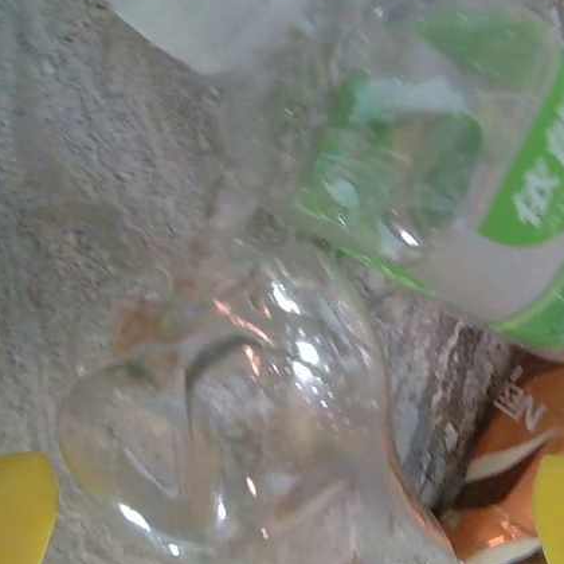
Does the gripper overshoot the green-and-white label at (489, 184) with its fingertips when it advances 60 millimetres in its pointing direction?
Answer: Yes.
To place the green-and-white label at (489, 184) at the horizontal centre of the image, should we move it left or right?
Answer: Left.
